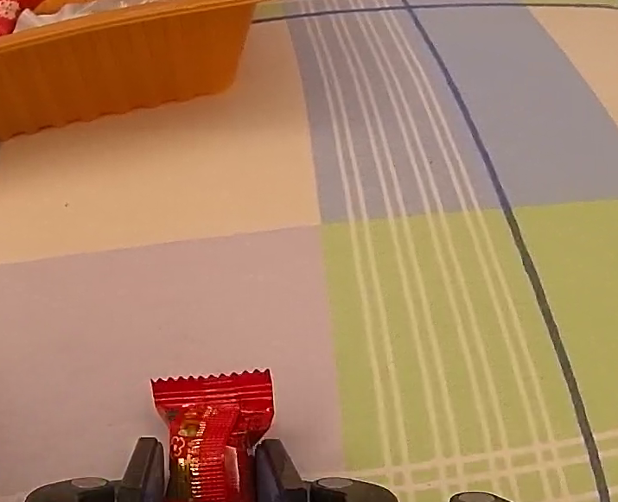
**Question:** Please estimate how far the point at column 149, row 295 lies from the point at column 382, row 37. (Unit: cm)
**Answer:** 20.3

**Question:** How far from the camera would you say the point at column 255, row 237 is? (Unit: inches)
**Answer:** 9.2

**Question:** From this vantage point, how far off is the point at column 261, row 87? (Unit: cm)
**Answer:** 30.4

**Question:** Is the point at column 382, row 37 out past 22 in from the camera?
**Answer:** nope

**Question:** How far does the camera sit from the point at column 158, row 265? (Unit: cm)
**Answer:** 22.4

